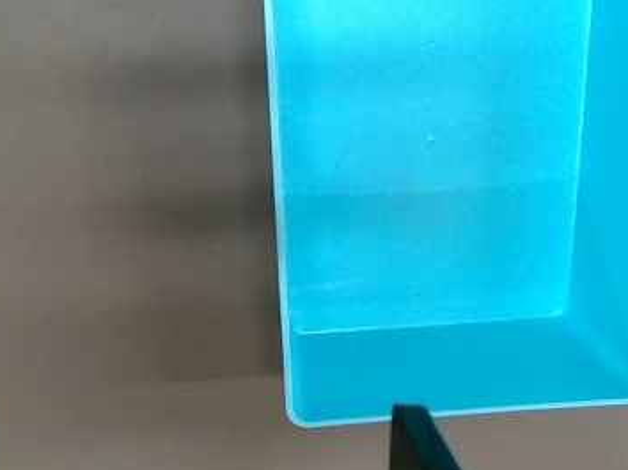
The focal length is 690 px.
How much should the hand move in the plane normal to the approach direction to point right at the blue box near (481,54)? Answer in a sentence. To center the blue box near (481,54) on the tool axis, the gripper moves 18.3 centimetres right and 10.5 centimetres up.
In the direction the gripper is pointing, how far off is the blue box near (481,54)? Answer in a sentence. Moving straight along its axis, the tool tip reaches the level of the blue box near (481,54) after 33.0 centimetres.
